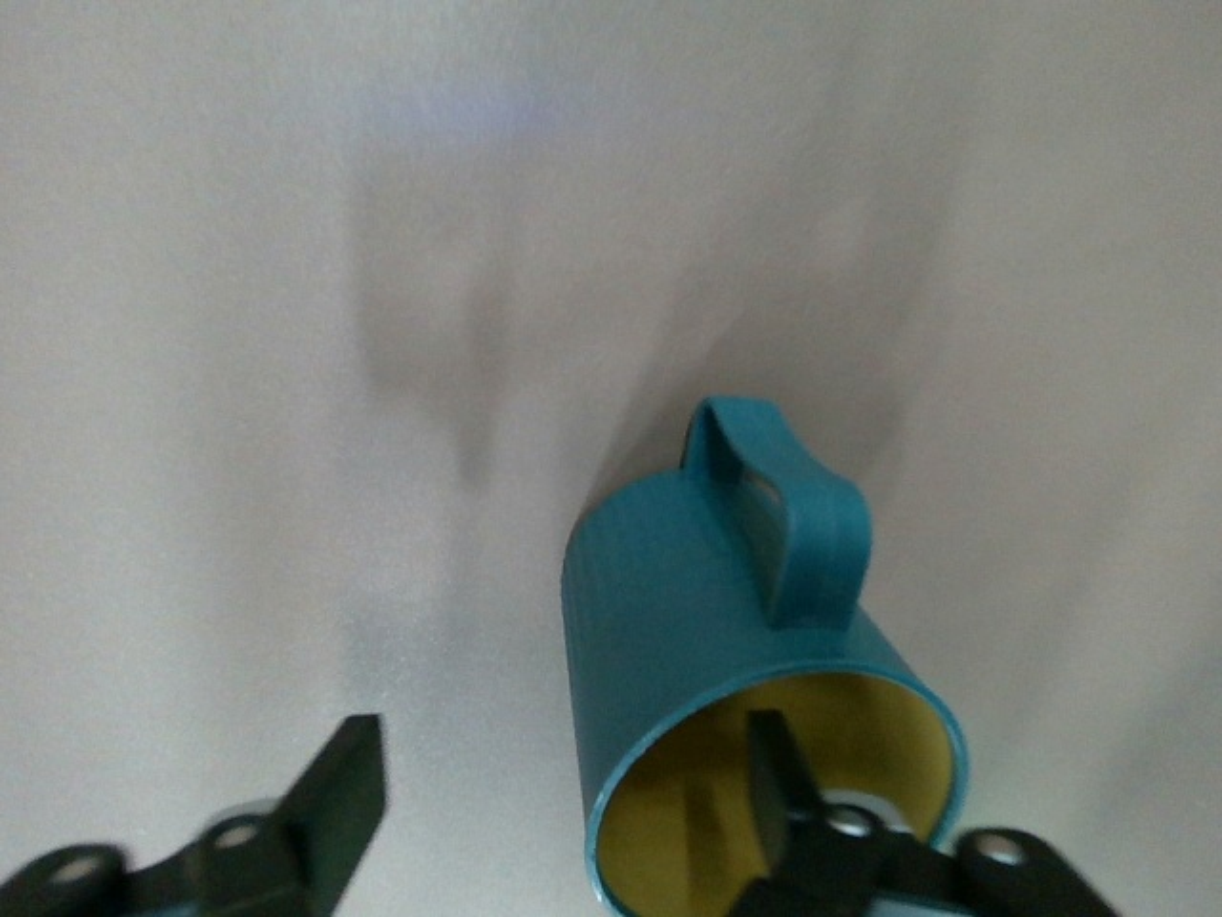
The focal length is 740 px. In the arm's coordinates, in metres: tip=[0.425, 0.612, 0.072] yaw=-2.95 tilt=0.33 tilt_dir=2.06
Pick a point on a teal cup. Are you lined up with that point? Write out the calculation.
Teal cup: pixel (718, 593)
Spot straight below the gripper: (566, 730)
Offset right in the picture ≈ 0.032 m
Offset up in the picture ≈ 0.035 m
Picture right, in the arm's axes = (cos(yaw), sin(yaw)) = (cos(-2.95), sin(-2.95)) = (-0.982, -0.190)
Picture up, in the arm's axes = (-sin(yaw), cos(yaw)) = (0.190, -0.982)
Move = offset right * picture right + offset up * picture up = 0.032 * (-0.982, -0.190) + 0.035 * (0.190, -0.982) = (-0.025, -0.040) m
New position = tip + move = (0.425, 0.612) + (-0.025, -0.040) = (0.400, 0.572) m
Distance to move = sqrt((-0.025)^2 + (-0.040)^2) = 0.047 m
Lined up (within 0.02 m)? 0.047 >= 0.02, so no
